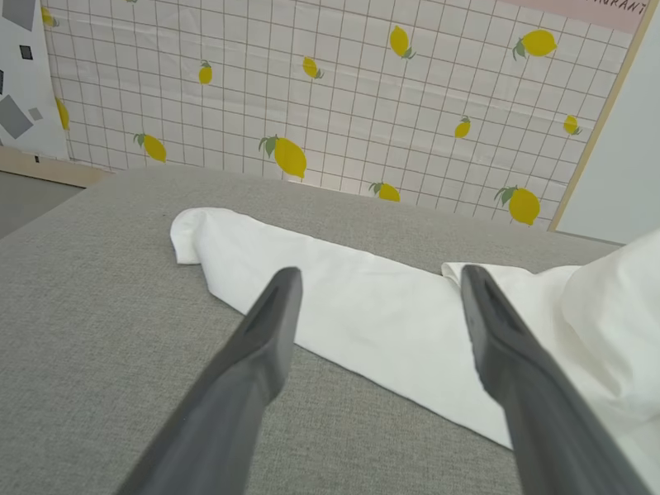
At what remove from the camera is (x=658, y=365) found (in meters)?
0.220

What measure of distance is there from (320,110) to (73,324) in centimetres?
77.4

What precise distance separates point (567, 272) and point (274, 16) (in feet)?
2.571

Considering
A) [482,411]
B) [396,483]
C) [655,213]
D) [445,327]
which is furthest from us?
[655,213]

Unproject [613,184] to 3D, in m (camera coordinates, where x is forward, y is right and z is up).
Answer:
(0.997, 0.751, 0.168)

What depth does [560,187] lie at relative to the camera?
928 millimetres

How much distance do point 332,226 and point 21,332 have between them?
0.248 metres

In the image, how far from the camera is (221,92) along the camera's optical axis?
0.945 m

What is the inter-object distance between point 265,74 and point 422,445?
0.874 meters

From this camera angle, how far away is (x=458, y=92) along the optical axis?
2.833ft

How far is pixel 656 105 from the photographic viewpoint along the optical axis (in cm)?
88.3

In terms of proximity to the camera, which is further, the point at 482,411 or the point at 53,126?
the point at 53,126

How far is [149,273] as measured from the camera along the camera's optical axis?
30.7 cm

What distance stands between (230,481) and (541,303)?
0.309 metres

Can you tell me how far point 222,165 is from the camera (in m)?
1.036

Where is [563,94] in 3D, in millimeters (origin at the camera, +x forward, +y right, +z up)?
(829, 508, 334)

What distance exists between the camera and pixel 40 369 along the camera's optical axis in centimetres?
23.0

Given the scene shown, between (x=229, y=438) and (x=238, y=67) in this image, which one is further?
(x=238, y=67)

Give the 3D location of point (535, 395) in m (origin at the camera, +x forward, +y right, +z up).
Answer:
(0.066, 0.035, -0.025)

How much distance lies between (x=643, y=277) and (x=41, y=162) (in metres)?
1.317

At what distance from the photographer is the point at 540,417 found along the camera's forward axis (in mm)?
62

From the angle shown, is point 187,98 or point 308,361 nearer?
point 308,361

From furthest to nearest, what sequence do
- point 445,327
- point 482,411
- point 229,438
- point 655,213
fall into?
point 655,213
point 445,327
point 482,411
point 229,438
